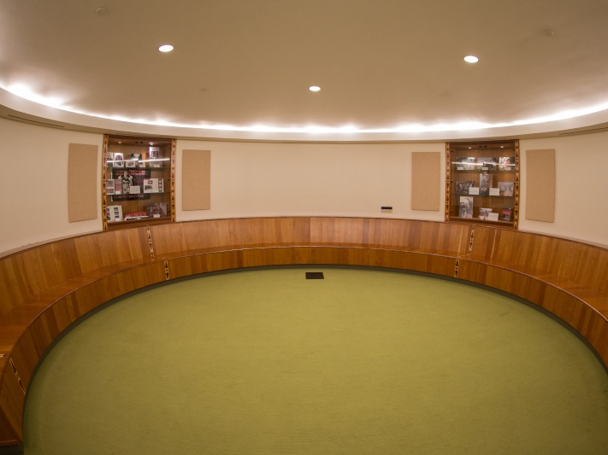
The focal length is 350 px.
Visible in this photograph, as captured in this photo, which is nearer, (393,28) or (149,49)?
(393,28)

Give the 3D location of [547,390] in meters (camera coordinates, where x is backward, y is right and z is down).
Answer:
(-2.91, 2.12, 1.42)

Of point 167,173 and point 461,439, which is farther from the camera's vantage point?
point 167,173

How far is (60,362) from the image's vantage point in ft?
11.7

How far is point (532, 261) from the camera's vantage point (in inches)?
213

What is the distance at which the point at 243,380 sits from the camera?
3174 millimetres

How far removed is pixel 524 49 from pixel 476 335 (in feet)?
9.84

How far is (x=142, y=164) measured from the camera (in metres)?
6.71

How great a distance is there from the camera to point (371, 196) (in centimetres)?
771

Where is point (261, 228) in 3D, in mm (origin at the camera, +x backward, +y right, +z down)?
(-7501, -908, 17)

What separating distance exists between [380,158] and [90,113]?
5352 mm

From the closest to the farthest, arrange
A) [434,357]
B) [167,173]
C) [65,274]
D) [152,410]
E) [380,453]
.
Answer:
[380,453]
[152,410]
[434,357]
[65,274]
[167,173]

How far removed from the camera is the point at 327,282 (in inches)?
241

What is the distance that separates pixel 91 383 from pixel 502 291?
5.50 meters

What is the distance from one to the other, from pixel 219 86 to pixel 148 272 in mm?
3285

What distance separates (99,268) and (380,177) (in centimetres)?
557

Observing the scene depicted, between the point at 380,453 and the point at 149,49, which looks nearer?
the point at 380,453

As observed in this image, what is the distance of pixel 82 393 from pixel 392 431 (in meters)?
2.58

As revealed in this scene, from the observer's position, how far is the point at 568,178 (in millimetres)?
5303

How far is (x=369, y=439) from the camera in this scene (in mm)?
2406

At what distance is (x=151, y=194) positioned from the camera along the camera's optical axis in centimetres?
691

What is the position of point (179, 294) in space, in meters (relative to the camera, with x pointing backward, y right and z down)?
(-5.52, -1.95, 1.06)

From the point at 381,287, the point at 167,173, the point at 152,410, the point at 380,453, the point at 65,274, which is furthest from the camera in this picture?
the point at 167,173
